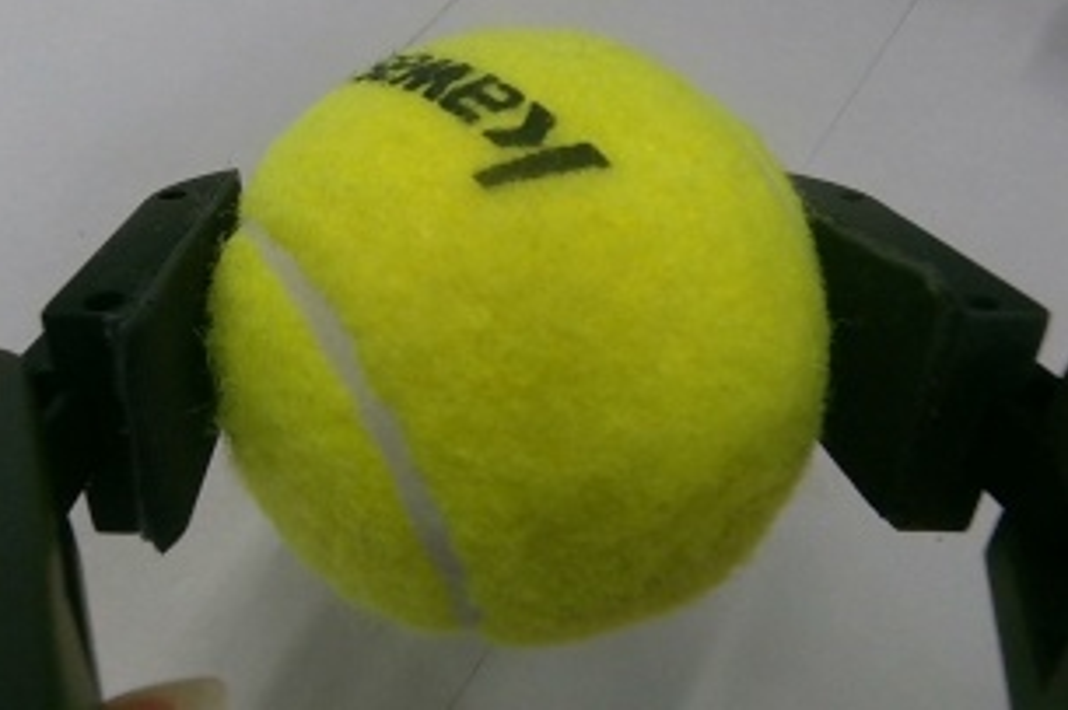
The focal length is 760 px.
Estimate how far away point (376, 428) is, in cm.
7.1
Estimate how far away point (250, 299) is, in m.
0.081
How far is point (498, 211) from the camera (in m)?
0.070
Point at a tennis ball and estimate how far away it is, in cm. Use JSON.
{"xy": [519, 327], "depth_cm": 6.7}
